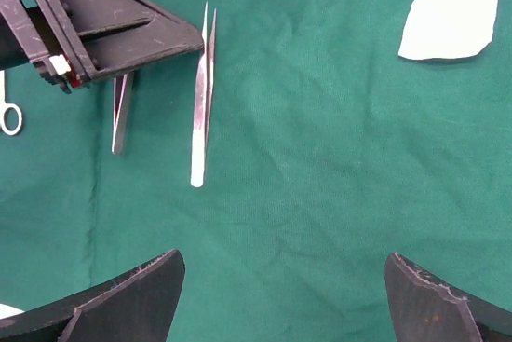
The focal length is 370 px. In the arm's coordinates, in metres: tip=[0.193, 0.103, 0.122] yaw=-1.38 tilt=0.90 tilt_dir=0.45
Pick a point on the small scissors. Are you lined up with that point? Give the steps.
Small scissors: at (5, 106)
Spot straight below the gripper: (338, 239)
Gap right in the picture ≈ -0.317 m
Gap up in the picture ≈ 0.115 m
Picture right, in the arm's axes = (cos(yaw), sin(yaw)) = (cos(-1.38), sin(-1.38)) = (0.190, -0.982)
Picture up, in the arm's axes = (-sin(yaw), cos(yaw)) = (0.982, 0.190)
Move = gap right · picture right + gap up · picture up = -0.317 · (0.190, -0.982) + 0.115 · (0.982, 0.190) = (0.053, 0.333) m
Target = tip + move = (0.193, 0.103) + (0.053, 0.333) = (0.246, 0.436) m
Length of the move = √(0.053² + 0.333²) = 0.337 m
Lined up (within 0.02 m)? 0.337 ≥ 0.02, so no
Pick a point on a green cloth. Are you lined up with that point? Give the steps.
Green cloth: at (355, 154)
Spot straight below the gripper: (338, 239)
Gap right in the picture ≈ 0.011 m
Gap up in the picture ≈ 0.058 m
Picture right, in the arm's axes = (cos(yaw), sin(yaw)) = (cos(-1.38), sin(-1.38)) = (0.190, -0.982)
Picture up, in the arm's axes = (-sin(yaw), cos(yaw)) = (0.982, 0.190)
Move = gap right · picture right + gap up · picture up = 0.011 · (0.190, -0.982) + 0.058 · (0.982, 0.190) = (0.059, 0.000) m
Target = tip + move = (0.193, 0.103) + (0.059, 0.000) = (0.252, 0.103) m
Length of the move = √(0.059² + 0.000²) = 0.059 m
Lined up (within 0.02 m)? 0.059 ≥ 0.02, so no
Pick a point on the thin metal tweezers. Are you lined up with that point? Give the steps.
Thin metal tweezers: at (203, 97)
Spot straight below the gripper: (338, 239)
Gap right in the picture ≈ -0.105 m
Gap up in the picture ≈ 0.106 m
Picture right, in the arm's axes = (cos(yaw), sin(yaw)) = (cos(-1.38), sin(-1.38)) = (0.190, -0.982)
Picture up, in the arm's axes = (-sin(yaw), cos(yaw)) = (0.982, 0.190)
Move = gap right · picture right + gap up · picture up = -0.105 · (0.190, -0.982) + 0.106 · (0.982, 0.190) = (0.084, 0.123) m
Target = tip + move = (0.193, 0.103) + (0.084, 0.123) = (0.277, 0.226) m
Length of the move = √(0.084² + 0.123²) = 0.149 m
Lined up (within 0.02 m)? 0.149 ≥ 0.02, so no
